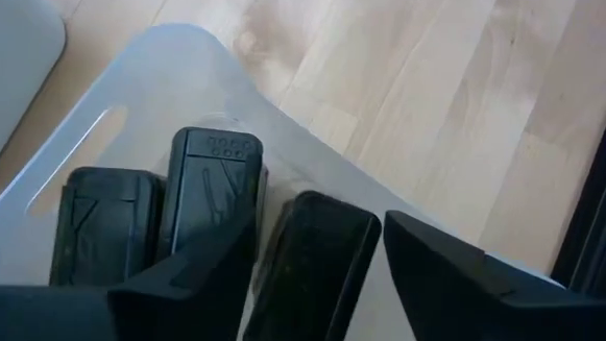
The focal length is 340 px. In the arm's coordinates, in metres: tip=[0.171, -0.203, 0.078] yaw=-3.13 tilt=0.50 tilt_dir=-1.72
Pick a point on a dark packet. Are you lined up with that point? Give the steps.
Dark packet: pixel (317, 258)
Going straight down, the gripper lands at: (308, 225)
Gap right in the picture ≈ 0.001 m
Gap up in the picture ≈ -0.010 m
Picture right, in the arm's axes = (cos(yaw), sin(yaw)) = (cos(-3.13), sin(-3.13)) = (-1.000, -0.012)
Picture up, in the arm's axes = (-sin(yaw), cos(yaw)) = (0.012, -1.000)
Move = gap right · picture right + gap up · picture up = 0.001 · (-1.000, -0.012) + (-0.010) · (0.012, -1.000) = (-0.001, 0.010) m
New position = tip + move = (0.171, -0.203) + (-0.001, 0.010) = (0.170, -0.193) m
Distance to move = √((-0.001)² + 0.010²) = 0.010 m
Lined up (within 0.02 m)? 0.010 < 0.02, so yes
